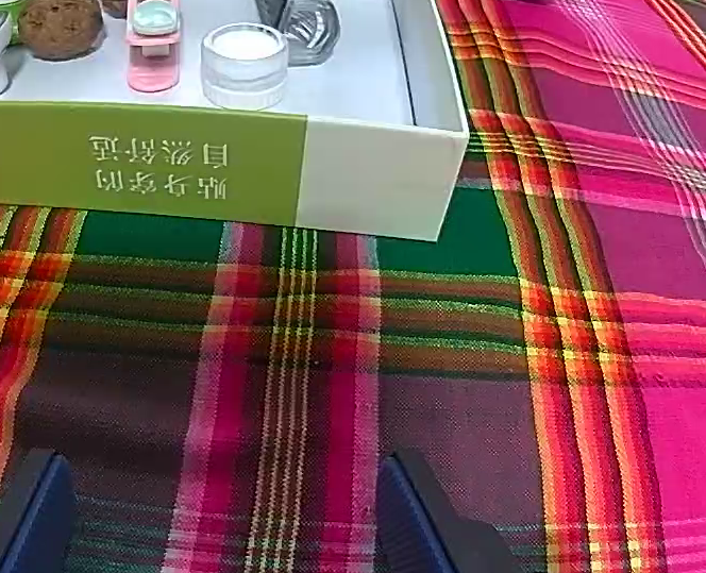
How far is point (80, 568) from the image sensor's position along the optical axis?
10.5 cm

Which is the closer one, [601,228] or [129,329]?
[129,329]

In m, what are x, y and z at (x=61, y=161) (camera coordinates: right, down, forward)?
(-0.070, -0.031, 0.145)

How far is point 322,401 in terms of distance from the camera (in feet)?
0.449

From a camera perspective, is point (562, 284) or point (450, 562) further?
point (562, 284)

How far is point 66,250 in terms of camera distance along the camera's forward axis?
152 millimetres

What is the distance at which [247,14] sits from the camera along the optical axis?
0.770 feet

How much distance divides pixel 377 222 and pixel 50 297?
82 mm

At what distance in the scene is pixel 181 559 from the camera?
11.1 cm

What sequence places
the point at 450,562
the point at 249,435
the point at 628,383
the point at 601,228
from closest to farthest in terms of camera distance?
the point at 450,562 < the point at 249,435 < the point at 628,383 < the point at 601,228

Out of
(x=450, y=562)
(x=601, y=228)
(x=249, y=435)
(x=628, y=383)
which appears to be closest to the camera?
(x=450, y=562)

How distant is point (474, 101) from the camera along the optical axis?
22.0 centimetres

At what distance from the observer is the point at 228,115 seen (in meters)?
0.138

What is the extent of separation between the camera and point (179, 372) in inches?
5.33

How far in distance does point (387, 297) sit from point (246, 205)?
1.63 inches

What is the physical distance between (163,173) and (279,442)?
70mm

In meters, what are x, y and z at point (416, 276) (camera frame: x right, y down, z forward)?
(0.016, -0.002, 0.162)

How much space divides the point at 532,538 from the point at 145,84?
17.0 centimetres

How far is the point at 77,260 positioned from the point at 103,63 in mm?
92

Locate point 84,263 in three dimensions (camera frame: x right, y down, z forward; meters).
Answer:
(-0.065, -0.006, 0.150)

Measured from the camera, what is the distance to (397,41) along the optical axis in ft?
0.770

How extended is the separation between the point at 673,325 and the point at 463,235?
0.065 metres

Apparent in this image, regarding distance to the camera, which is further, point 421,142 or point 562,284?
point 562,284
